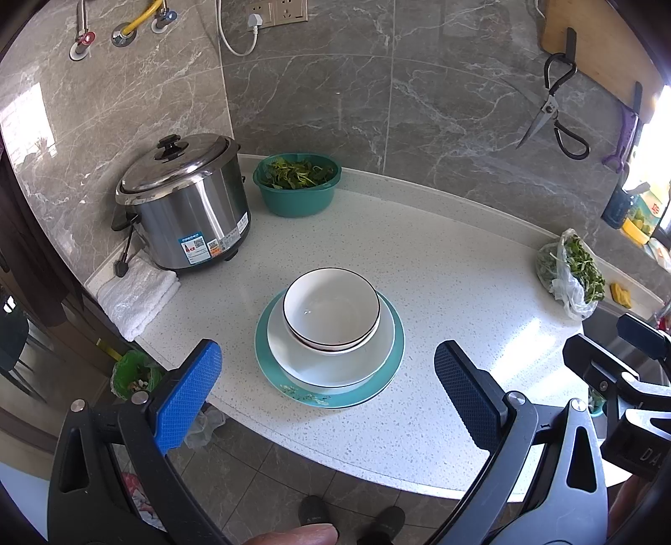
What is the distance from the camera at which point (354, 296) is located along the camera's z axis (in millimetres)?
322

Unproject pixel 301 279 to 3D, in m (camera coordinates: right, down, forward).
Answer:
(-0.033, 0.012, 0.326)

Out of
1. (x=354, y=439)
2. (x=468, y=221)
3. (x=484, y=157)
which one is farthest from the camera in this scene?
(x=468, y=221)

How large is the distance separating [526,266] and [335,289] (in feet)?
1.548

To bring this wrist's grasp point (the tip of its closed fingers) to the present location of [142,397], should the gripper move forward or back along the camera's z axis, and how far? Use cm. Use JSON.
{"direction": "back", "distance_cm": 6.8}

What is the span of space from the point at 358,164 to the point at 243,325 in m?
0.456

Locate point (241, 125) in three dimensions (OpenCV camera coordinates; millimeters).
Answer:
(-250, -421, 638)

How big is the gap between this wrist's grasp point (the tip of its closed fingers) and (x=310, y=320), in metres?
0.186

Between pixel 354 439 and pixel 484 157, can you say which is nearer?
pixel 354 439

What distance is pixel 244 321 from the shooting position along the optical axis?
0.400 meters

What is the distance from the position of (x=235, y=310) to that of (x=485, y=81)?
0.638 meters

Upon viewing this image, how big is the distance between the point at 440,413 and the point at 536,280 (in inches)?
15.36

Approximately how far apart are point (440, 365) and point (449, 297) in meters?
0.366

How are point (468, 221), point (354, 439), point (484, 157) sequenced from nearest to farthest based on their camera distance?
point (354, 439)
point (484, 157)
point (468, 221)

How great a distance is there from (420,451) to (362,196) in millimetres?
564

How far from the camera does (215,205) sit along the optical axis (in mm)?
393

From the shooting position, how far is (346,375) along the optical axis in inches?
10.73

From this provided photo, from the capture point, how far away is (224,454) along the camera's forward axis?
2.860 feet

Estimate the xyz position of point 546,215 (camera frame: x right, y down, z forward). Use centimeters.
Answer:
(52.7, -13.1, 44.9)

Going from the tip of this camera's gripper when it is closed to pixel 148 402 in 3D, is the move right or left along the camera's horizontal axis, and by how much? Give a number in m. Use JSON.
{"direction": "left", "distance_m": 0.058}

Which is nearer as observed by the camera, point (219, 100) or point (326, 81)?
point (326, 81)

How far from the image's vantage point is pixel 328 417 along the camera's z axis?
0.300 meters

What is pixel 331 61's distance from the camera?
16.85 inches

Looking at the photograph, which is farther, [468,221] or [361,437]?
[468,221]

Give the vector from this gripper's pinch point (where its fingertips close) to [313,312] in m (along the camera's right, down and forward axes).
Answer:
(-0.019, 0.019, 0.193)

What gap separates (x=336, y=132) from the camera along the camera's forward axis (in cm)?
55.9

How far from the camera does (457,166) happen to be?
492 millimetres
